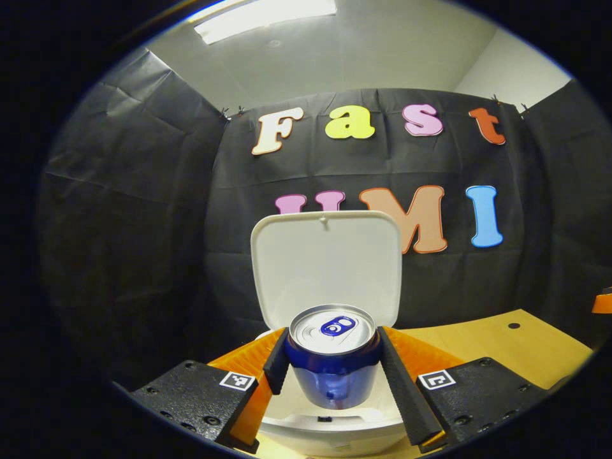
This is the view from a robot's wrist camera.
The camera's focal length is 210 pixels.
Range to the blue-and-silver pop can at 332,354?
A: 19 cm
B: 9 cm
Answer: B
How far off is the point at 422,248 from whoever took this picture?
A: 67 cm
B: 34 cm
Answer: A
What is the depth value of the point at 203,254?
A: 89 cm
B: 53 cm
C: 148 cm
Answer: A
